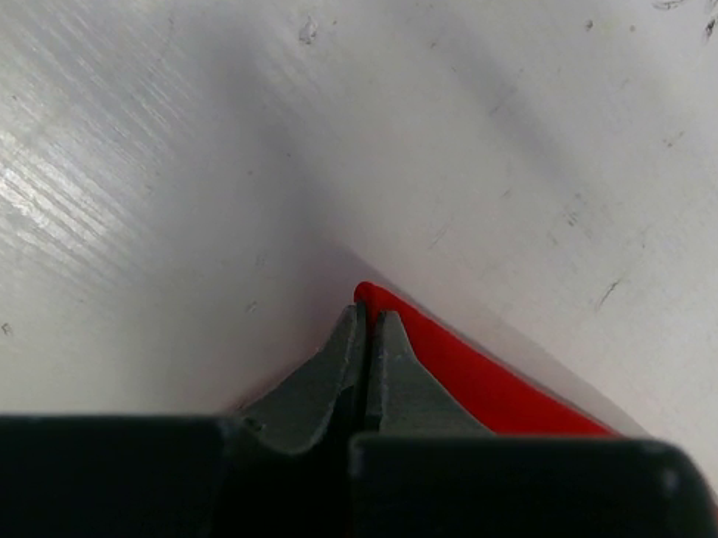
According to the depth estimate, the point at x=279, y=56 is sixteen centimetres from the camera.
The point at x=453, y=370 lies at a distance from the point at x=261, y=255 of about eight centimetres.
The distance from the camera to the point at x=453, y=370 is twenty centimetres.
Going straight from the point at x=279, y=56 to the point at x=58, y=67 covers five centimetres.
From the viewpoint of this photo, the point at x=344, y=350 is eleven centimetres away.
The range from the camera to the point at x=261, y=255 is seventeen centimetres.
